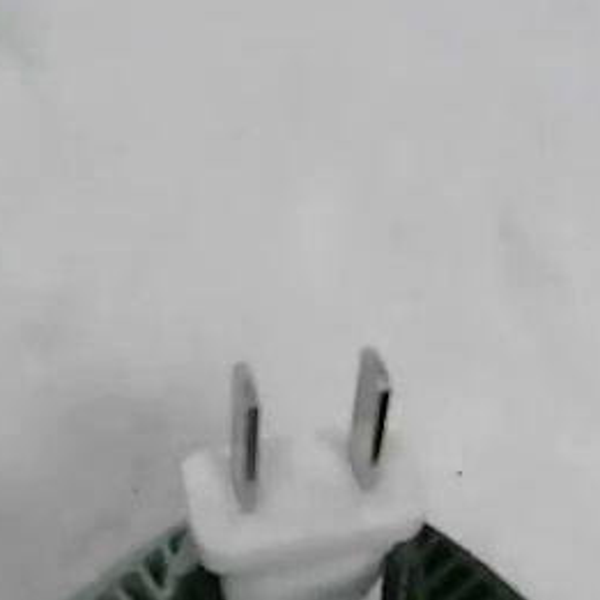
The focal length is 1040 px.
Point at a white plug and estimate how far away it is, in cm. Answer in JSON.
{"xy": [297, 516], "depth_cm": 12.1}
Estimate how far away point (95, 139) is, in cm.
15.3
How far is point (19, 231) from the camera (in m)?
0.160
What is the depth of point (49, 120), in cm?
15.3
